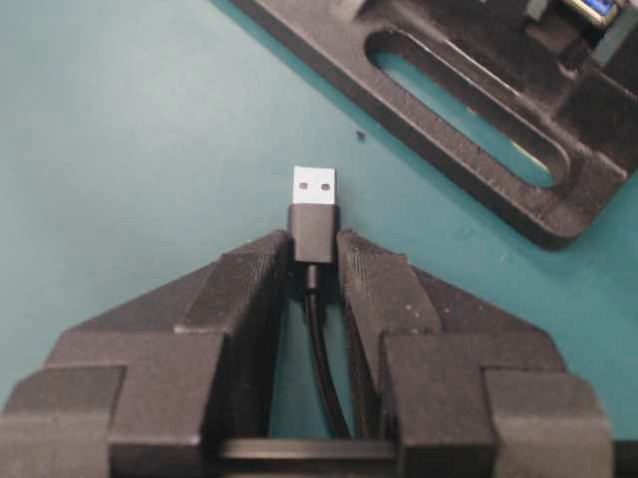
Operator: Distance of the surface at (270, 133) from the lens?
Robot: 18.4 centimeters from the camera.
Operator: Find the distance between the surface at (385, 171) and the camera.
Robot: 18.1 centimeters from the camera.
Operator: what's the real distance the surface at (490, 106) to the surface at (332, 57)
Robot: It comes to 4.8 centimeters.
